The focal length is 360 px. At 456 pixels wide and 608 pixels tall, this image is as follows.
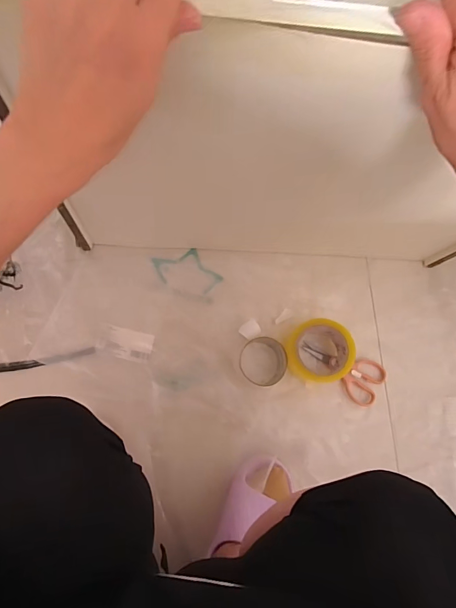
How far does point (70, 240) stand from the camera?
0.559 meters

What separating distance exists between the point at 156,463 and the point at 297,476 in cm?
22.3

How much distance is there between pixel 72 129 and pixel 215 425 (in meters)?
0.453

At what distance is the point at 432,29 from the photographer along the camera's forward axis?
23.3 centimetres

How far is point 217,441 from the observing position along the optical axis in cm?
54.8

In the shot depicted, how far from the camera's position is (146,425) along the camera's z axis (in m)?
0.533

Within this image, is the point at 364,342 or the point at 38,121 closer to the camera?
the point at 38,121

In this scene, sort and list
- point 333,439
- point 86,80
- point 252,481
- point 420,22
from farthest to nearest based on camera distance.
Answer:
point 333,439 > point 252,481 > point 420,22 > point 86,80

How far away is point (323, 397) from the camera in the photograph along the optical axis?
591 millimetres

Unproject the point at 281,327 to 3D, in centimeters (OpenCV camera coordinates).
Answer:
(8.8, 4.2, 60.0)

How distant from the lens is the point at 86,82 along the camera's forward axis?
0.205 meters

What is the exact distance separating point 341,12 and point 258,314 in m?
0.406

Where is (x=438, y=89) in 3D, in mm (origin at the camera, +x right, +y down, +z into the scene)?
(130, -132, 249)

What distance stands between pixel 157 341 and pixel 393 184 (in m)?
0.450

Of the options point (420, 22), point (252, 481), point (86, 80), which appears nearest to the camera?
point (86, 80)

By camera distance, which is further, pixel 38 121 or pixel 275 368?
pixel 275 368

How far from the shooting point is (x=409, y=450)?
0.591m

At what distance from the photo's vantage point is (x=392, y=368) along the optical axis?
613 millimetres

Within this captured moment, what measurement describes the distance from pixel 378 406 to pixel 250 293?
0.287m

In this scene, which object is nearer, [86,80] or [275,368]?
[86,80]

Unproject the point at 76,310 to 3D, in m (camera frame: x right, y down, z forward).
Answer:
(-0.233, 0.011, 0.541)

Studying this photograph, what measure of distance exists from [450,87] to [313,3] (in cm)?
9.8

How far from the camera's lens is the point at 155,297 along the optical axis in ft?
1.935
